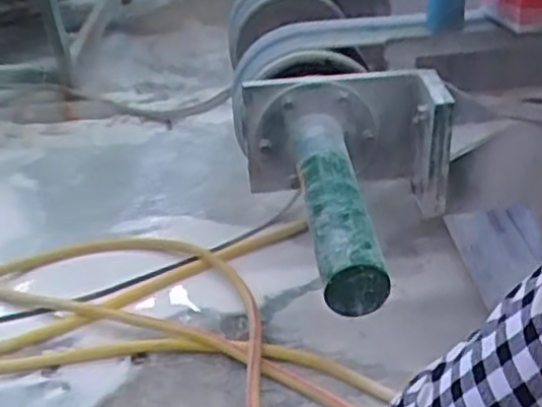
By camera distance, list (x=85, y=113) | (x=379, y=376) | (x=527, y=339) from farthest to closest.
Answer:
(x=85, y=113)
(x=379, y=376)
(x=527, y=339)

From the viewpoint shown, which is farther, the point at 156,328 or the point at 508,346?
the point at 156,328

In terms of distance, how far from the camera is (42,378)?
1.65 meters

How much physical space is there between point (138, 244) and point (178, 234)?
4.57 inches

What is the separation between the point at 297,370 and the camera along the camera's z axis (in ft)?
5.33

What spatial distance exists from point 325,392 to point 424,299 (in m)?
0.39

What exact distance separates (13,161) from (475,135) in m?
1.50

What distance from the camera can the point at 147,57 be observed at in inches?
112.38

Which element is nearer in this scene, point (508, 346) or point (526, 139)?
point (508, 346)

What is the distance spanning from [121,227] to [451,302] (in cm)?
96.5

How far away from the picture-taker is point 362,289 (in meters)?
0.89

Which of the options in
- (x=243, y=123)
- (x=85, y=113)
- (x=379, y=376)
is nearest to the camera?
(x=243, y=123)

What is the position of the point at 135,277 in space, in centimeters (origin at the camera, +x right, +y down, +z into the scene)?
(-36.7, 20.2, 194.9)

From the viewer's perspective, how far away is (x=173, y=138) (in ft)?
7.86

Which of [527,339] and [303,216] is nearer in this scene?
[527,339]

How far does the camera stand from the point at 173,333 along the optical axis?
67.44 inches

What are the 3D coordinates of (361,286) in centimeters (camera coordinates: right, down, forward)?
(11.5, 10.6, 88.7)

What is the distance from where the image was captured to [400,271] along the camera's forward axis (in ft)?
6.18

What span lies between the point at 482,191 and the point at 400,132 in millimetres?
200

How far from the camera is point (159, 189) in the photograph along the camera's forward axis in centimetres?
222.7

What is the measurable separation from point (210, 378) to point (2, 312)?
555mm

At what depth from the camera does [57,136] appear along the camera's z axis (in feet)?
7.49

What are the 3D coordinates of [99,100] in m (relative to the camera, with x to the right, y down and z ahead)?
(-0.569, -0.342, 2.423)
